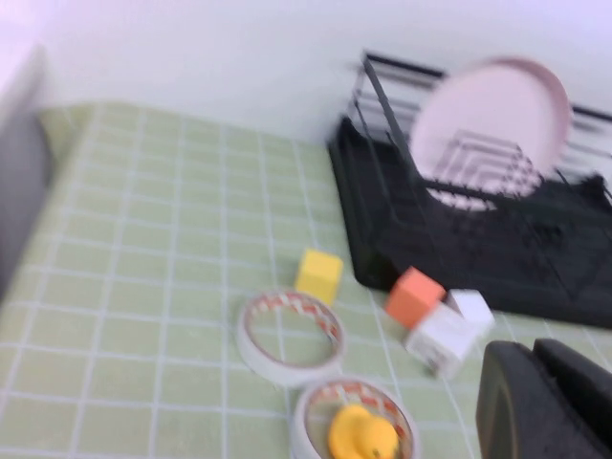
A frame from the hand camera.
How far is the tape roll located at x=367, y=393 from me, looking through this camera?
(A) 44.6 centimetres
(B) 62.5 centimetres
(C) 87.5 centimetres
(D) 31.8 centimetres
A
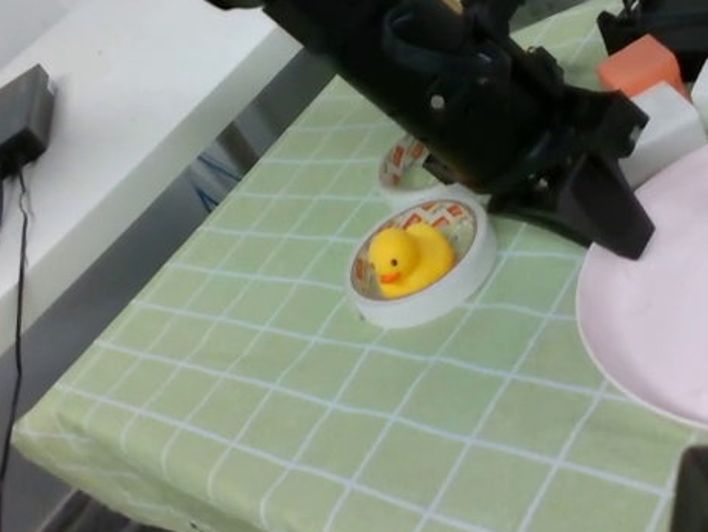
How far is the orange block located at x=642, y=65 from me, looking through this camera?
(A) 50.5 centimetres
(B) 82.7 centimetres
A
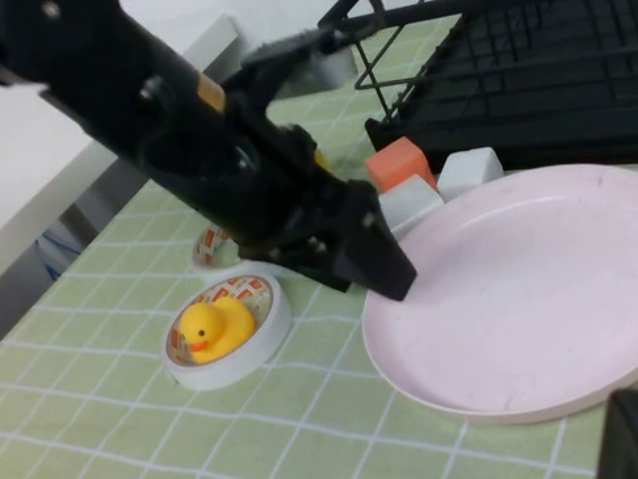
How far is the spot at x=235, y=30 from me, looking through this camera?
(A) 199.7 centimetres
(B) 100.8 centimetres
B
